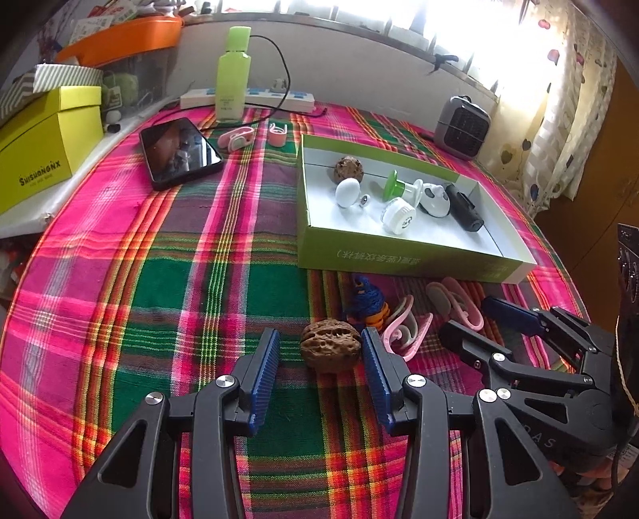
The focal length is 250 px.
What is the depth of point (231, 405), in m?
0.070
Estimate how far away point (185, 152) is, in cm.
20.7
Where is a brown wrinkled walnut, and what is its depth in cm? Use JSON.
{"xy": [329, 345], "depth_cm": 10.9}
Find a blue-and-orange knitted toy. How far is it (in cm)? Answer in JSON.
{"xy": [369, 307], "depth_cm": 13.1}
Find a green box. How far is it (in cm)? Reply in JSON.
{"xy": [336, 238], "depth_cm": 13.7}
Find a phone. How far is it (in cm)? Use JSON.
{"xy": [178, 155], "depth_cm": 20.1}
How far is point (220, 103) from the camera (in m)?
0.268
